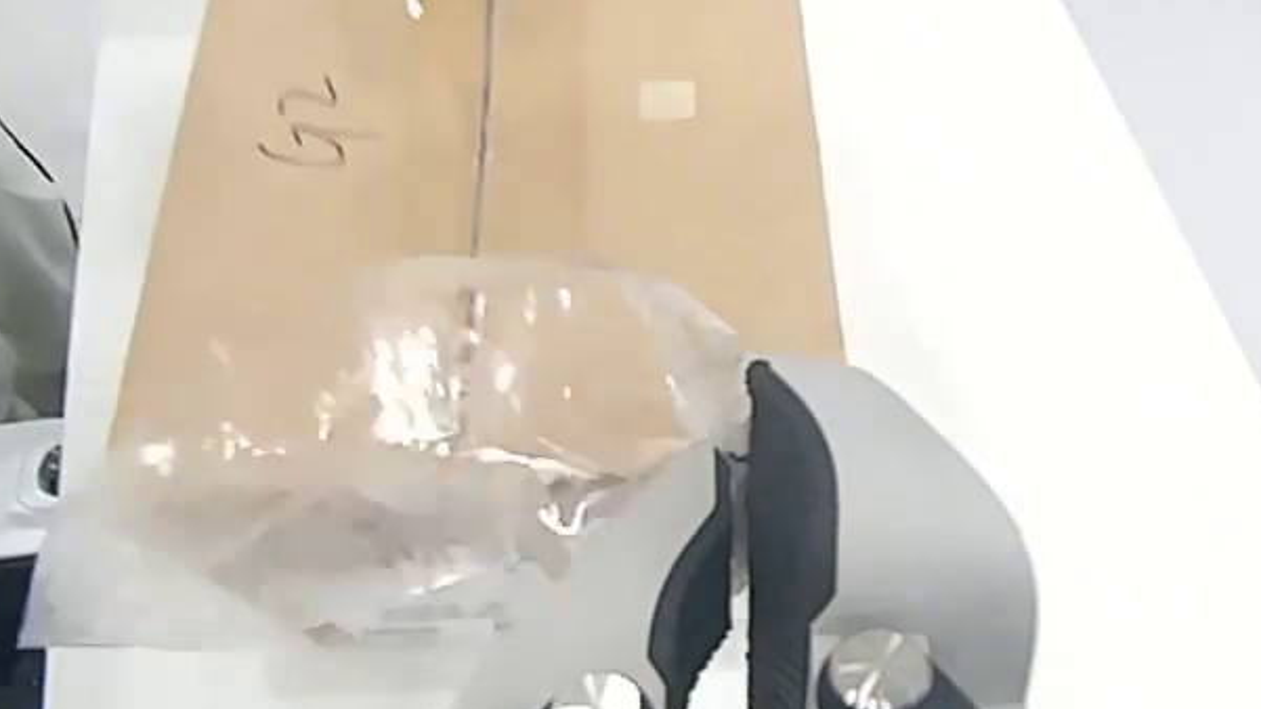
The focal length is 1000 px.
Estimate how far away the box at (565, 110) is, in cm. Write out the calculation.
True size: about 24.0 cm
Edge pixels: (171, 156), (808, 82)
Apparent size = sqrt((808 - 171)^2 + (156 - 82)^2) = 641 px
Depth = focal length * true size / apparent size = 1000 * 24.0 / 641 = 37.4 cm
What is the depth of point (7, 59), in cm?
135.2
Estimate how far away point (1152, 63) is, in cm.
138.4
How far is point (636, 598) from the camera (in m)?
0.100
